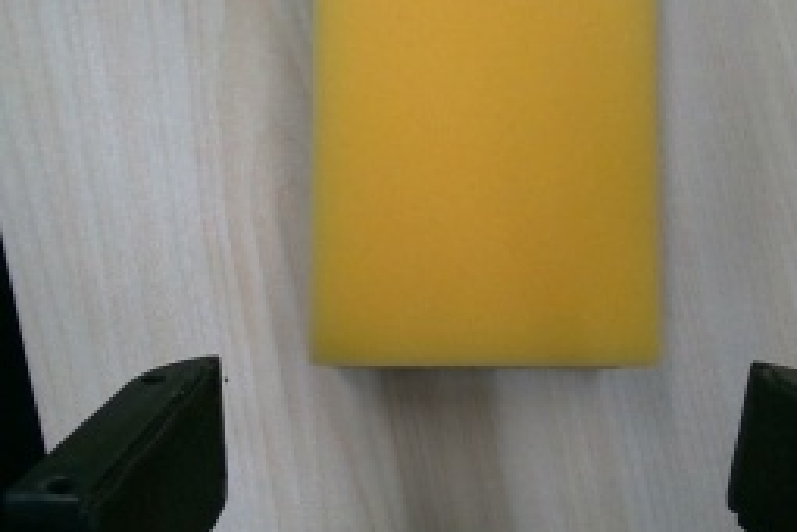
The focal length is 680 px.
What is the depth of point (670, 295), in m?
0.166
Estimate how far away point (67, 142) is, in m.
0.163
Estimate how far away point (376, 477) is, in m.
0.163
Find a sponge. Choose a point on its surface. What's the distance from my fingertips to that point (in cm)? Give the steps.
Where the fingertips would meet: at (464, 396), depth ≈ 11.2 cm
Sponge: at (489, 198), depth ≈ 13.0 cm
Ahead = object depth - fingertip depth = 13.0 - 11.2 = 1.8 cm
Right of the fingertips ≈ 0.6 cm
Down from the fingertips ≈ -3.6 cm
Straight-line distance = √(ahead² + right² + down²) = √(1.8² + 0.6² + (-3.6)²) = 4.1 cm
